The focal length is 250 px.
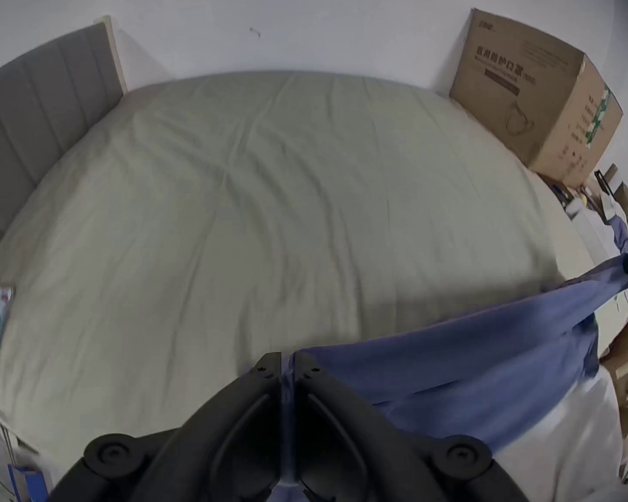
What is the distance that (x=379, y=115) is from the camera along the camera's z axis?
58.8 centimetres

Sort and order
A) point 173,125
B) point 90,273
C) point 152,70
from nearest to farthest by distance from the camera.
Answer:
point 90,273
point 173,125
point 152,70

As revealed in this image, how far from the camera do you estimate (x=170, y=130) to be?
45.6 cm

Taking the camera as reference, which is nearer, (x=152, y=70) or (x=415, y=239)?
(x=415, y=239)

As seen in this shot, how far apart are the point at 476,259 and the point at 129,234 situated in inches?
20.32

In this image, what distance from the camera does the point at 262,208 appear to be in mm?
335

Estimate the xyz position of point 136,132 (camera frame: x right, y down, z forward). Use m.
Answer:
(-0.431, -0.298, 0.454)

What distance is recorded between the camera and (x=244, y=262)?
28.0 cm

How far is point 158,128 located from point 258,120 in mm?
248

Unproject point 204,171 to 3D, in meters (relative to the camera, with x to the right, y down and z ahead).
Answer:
(-0.183, -0.136, 0.374)

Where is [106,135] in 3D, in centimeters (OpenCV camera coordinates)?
(-54.8, -31.5, 45.1)

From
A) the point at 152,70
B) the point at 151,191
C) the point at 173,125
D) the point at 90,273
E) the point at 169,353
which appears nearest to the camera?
the point at 169,353

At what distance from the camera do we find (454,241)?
0.346 meters

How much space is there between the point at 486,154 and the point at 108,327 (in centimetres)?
91.3

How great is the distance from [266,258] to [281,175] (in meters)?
0.161

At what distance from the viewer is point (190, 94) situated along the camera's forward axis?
60.6 centimetres

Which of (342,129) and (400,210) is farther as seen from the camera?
(342,129)

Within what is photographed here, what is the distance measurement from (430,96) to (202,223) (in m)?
1.042

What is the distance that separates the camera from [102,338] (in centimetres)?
19.7

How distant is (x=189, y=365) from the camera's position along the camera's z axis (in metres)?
0.203

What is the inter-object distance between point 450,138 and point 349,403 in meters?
0.731

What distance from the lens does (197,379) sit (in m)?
0.197

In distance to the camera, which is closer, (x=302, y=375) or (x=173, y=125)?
(x=302, y=375)
